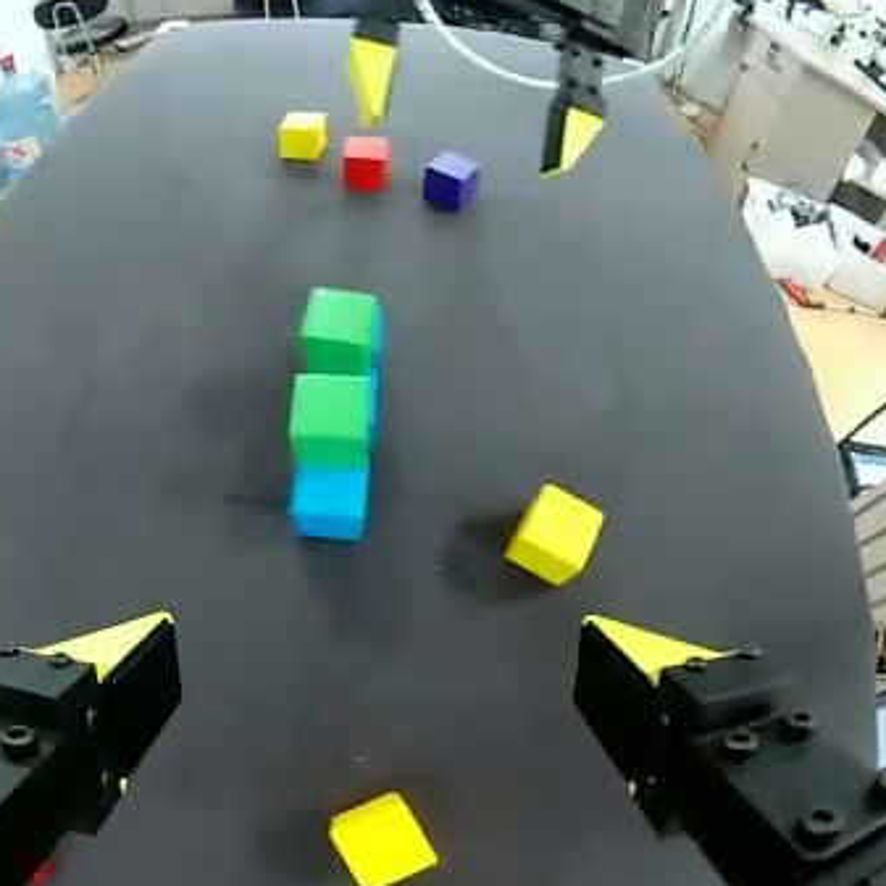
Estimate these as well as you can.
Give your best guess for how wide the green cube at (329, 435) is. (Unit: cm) About 3.1 cm, judging by the image.
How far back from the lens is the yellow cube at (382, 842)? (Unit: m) Estimated at 0.162 m.
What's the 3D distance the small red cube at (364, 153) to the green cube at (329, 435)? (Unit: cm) Looks like 24.8 cm.
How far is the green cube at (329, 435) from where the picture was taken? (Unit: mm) The green cube at (329, 435) sits about 217 mm away.
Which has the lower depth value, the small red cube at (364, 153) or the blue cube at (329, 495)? The blue cube sits closer.
